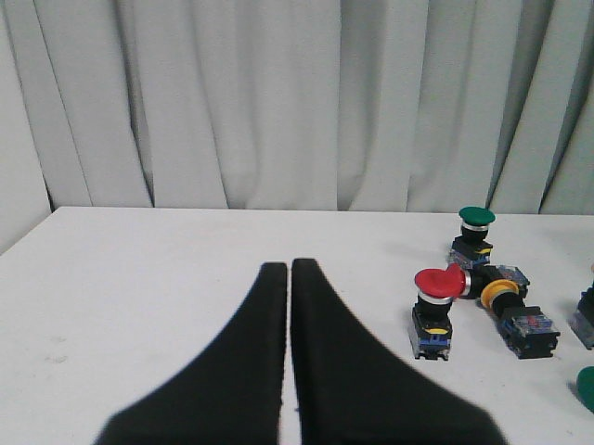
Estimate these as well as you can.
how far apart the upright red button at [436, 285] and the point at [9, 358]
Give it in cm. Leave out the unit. 40.6
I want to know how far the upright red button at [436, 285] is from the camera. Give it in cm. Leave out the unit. 40.2
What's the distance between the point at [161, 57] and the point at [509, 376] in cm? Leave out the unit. 54.4
